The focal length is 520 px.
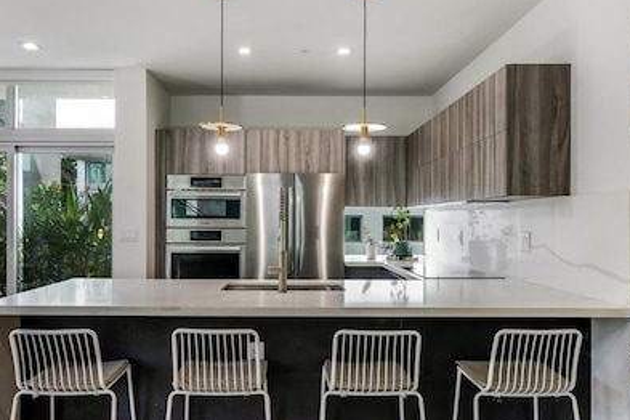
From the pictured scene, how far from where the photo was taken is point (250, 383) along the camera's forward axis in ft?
7.17

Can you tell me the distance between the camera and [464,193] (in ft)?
11.4

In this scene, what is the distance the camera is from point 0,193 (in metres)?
4.69

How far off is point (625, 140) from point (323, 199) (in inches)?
108

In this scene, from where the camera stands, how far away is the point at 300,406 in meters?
2.59

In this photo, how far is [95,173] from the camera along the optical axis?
15.5 ft

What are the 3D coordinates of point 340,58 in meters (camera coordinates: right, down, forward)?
(0.20, -1.22, 4.20)

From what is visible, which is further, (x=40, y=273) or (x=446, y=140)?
(x=40, y=273)

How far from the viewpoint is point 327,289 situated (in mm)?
3119

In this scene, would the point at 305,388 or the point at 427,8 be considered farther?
the point at 427,8

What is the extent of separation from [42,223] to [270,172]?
218cm

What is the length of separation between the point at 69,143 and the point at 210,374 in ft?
11.0

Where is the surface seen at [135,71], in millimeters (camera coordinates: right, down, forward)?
(-1578, -1212, 4487)

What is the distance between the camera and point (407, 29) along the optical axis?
360 cm

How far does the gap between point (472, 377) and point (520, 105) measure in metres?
1.45

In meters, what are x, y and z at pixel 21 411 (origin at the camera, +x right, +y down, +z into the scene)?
(-1.49, 1.02, 2.55)

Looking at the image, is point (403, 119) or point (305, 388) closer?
point (305, 388)

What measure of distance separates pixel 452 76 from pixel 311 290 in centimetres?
276

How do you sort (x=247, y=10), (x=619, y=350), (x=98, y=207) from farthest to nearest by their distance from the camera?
(x=98, y=207) → (x=247, y=10) → (x=619, y=350)

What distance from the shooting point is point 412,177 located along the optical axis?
16.5ft

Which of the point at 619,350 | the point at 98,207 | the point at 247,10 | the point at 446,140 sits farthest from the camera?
the point at 98,207

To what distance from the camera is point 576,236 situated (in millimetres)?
2741

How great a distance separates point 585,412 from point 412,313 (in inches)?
46.6
